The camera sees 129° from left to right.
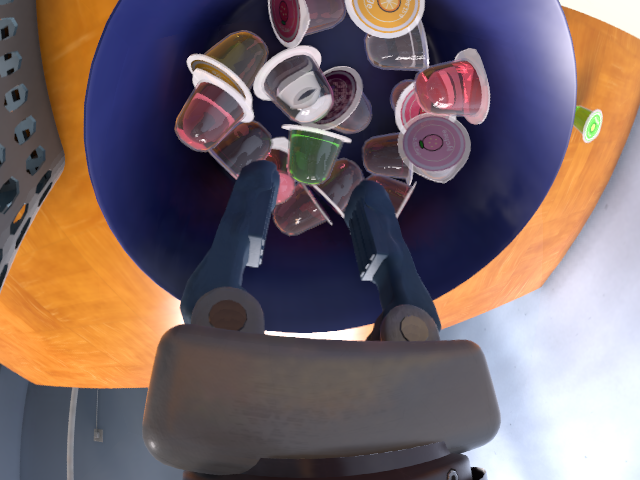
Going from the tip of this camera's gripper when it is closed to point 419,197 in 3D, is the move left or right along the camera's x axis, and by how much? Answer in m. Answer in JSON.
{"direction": "right", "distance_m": 0.065}

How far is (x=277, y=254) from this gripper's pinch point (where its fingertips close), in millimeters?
50

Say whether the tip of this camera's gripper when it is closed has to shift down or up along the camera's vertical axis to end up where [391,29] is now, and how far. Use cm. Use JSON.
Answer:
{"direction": "up", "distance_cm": 6.6}

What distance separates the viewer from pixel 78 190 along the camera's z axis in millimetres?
135

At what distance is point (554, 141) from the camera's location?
0.285ft

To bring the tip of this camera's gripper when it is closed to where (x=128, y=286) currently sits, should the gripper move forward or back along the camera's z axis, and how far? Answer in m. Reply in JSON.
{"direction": "forward", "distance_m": 0.084}

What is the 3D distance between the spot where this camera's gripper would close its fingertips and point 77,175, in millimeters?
150

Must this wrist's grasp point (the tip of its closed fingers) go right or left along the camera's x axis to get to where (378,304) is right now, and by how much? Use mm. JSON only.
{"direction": "right", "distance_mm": 34}

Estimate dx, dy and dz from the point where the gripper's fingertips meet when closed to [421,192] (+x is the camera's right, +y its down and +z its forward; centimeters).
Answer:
(6.7, -0.9, 4.8)

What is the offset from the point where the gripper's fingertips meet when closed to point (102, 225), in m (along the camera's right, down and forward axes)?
(-0.150, 0.010, 0.038)

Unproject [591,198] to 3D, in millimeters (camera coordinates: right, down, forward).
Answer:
(392, -60, 273)

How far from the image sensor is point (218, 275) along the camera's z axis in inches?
2.87

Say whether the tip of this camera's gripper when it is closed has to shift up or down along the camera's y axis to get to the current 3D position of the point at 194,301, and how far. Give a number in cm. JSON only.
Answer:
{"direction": "down", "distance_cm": 3.6}

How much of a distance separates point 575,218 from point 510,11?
0.392m

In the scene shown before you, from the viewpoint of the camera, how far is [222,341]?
45 mm

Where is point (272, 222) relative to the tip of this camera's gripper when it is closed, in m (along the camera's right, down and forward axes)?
(-0.026, 0.010, 0.048)

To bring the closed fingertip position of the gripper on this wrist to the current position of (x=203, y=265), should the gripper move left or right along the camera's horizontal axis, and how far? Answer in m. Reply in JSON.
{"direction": "left", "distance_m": 0.029}

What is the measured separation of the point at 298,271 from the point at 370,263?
0.215 ft

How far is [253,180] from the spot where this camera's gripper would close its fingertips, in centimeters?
3.0

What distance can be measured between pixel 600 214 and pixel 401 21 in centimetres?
45.0
